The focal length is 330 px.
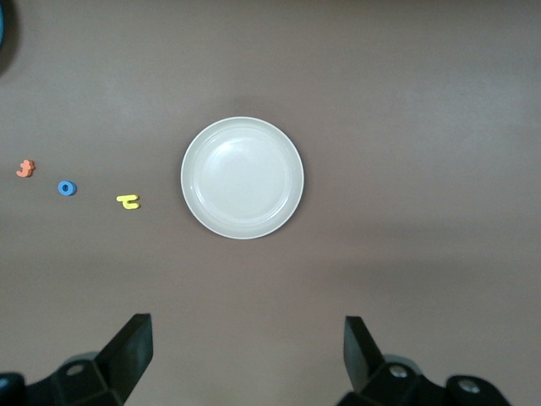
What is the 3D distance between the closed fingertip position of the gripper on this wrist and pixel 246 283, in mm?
429

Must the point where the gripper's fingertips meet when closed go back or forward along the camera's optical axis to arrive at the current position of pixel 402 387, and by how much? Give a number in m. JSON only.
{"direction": "back", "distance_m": 0.067}

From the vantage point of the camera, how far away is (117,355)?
0.381ft

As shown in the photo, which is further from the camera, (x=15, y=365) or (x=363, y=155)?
(x=15, y=365)

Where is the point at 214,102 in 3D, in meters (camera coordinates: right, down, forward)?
(-0.095, -0.166, 0.532)

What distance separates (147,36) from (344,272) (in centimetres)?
51.1

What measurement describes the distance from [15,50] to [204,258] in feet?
1.477

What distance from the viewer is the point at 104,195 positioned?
556 mm

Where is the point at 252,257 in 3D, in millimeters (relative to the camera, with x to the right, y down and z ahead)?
(-36, 93, 576)

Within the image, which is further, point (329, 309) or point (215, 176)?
point (329, 309)

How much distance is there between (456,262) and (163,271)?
0.522m

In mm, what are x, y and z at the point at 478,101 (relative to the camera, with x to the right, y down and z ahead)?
(339, -169, 534)

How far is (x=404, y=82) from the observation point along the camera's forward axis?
0.529 metres

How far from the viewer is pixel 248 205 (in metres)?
0.555

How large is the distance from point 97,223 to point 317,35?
0.484 m

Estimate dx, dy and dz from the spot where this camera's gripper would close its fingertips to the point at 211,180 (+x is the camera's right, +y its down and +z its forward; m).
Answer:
(-0.091, -0.099, 0.383)

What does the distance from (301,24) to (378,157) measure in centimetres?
24.7

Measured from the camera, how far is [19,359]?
605 millimetres

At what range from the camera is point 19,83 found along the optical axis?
1.723ft

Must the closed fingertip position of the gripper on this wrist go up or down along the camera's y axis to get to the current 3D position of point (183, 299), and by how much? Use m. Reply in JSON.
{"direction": "down", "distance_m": 0.111}

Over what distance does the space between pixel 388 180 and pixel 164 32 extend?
1.434ft

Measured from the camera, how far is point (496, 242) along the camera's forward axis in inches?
22.56

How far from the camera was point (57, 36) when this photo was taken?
514mm

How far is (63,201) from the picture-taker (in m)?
0.557
